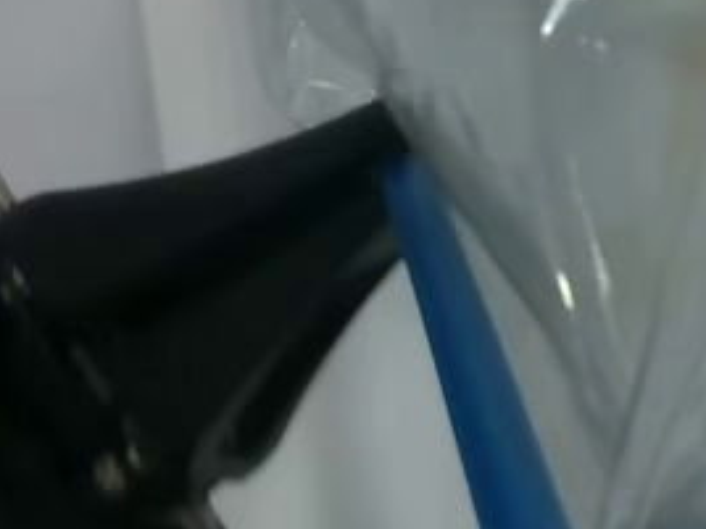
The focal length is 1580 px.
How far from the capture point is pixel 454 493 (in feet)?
1.470

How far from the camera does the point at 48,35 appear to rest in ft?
2.427

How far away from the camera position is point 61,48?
743mm

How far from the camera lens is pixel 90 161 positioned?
759mm

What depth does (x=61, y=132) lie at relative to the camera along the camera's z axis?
29.57 inches
